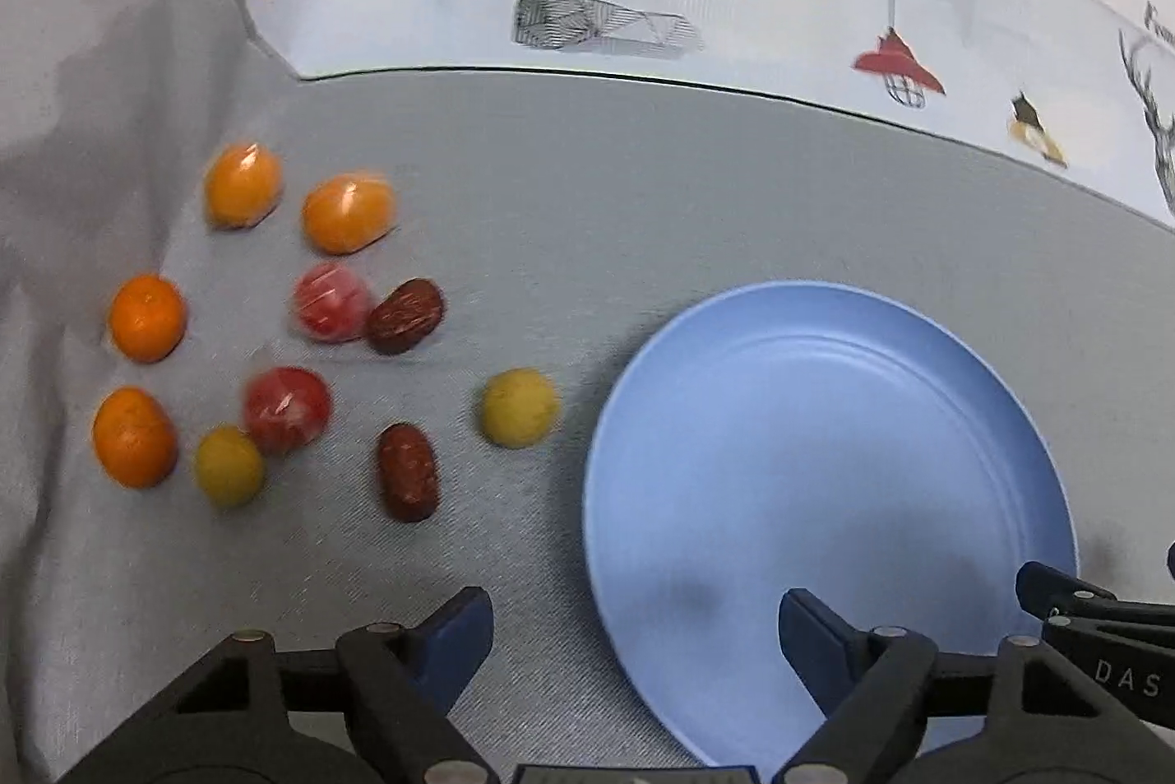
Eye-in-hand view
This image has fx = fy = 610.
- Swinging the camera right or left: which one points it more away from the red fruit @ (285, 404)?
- right
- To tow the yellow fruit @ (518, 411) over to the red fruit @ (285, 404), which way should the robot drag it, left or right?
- left
